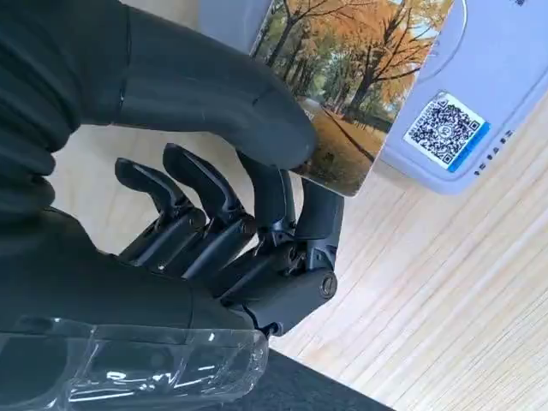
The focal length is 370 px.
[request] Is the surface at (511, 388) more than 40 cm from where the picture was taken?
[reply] No.
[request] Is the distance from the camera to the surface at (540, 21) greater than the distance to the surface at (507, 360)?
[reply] No.
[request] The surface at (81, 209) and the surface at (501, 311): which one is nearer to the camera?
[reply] surface at (501, 311)
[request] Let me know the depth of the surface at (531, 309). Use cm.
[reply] 17
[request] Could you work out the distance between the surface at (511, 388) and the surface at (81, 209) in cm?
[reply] 24
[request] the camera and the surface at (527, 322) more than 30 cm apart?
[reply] No.
